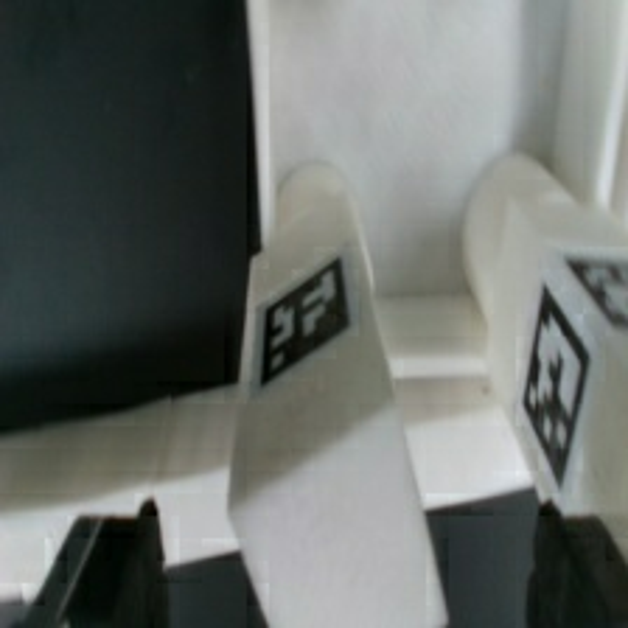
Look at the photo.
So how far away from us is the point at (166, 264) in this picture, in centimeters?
15.8 centimeters from the camera.
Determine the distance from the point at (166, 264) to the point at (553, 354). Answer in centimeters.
I get 12.3 centimeters.
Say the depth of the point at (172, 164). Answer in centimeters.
It's about 15.0 centimeters away.
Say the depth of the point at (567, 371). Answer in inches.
I'd say 4.2 inches.
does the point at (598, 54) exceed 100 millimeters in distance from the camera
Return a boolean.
True
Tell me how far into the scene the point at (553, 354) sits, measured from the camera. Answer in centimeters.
11.3 centimeters.
